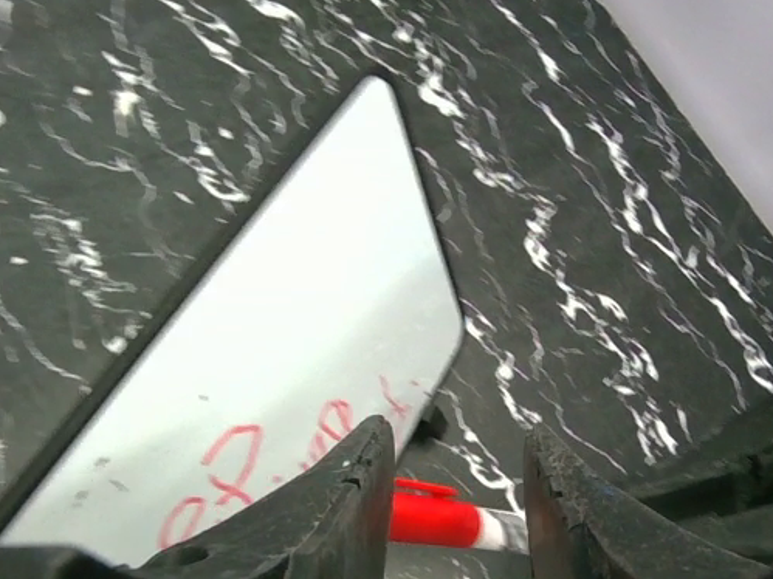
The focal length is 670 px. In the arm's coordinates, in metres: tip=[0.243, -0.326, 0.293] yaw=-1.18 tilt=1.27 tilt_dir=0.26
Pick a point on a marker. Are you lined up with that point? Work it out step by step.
Marker: pixel (437, 520)
Spot straight below the gripper: (275, 542)
Error right in the picture ≈ 0.001 m
Error up in the picture ≈ -0.017 m, after correcting for the viewing angle (in raw pixels, the point is above the landing spot)
Picture right, in the arm's axes = (cos(yaw), sin(yaw)) = (cos(-1.18), sin(-1.18)) = (0.381, -0.925)
Picture up, in the arm's axes = (-sin(yaw), cos(yaw)) = (0.925, 0.381)
Move = error right × picture right + error up × picture up = 0.001 × (0.381, -0.925) + (-0.017) × (0.925, 0.381) = (-0.015, -0.007) m
Target = tip + move = (0.243, -0.326) + (-0.015, -0.007) = (0.228, -0.333) m
Length of the move = √((-0.015)² + (-0.007)²) = 0.017 m
Lined up (within 0.02 m)? 0.017 < 0.02, so yes
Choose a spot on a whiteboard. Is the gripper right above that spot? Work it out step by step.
Whiteboard: pixel (305, 342)
Spot straight below the gripper: (275, 542)
Error right in the picture ≈ -0.014 m, after correcting for the viewing angle (in raw pixels, the point is right of the landing spot)
Error up in the picture ≈ 0.072 m
Picture right, in the arm's axes = (cos(yaw), sin(yaw)) = (cos(-1.18), sin(-1.18)) = (0.381, -0.925)
Picture up, in the arm's axes = (-sin(yaw), cos(yaw)) = (0.925, 0.381)
Move = error right × picture right + error up × picture up = -0.014 × (0.381, -0.925) + 0.072 × (0.925, 0.381) = (0.061, 0.040) m
Target = tip + move = (0.243, -0.326) + (0.061, 0.040) = (0.304, -0.286) m
Length of the move = √(0.061² + 0.040²) = 0.073 m
Lined up (within 0.02 m)? 0.073 ≥ 0.02, so no
